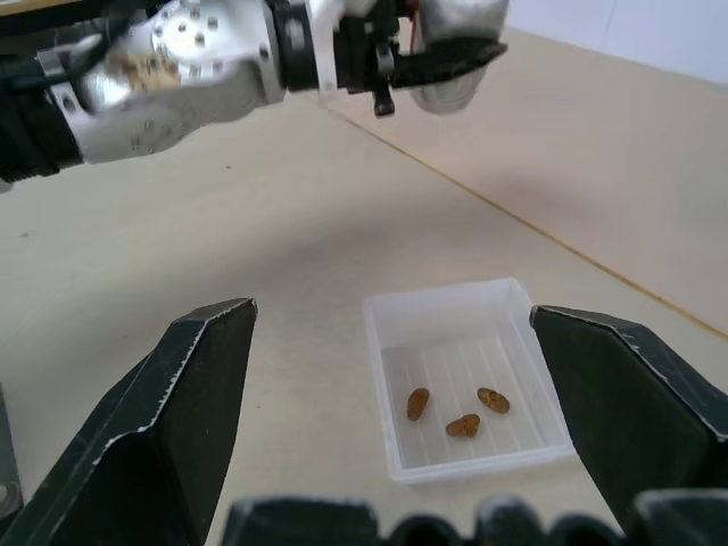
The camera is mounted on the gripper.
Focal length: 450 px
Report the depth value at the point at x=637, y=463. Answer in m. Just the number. 0.070
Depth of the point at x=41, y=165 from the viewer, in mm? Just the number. 239
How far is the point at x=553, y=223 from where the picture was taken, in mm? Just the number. 371
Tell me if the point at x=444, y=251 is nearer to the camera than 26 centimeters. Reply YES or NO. NO.
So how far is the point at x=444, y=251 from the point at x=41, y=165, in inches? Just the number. 10.6
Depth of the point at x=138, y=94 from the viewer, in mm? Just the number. 226
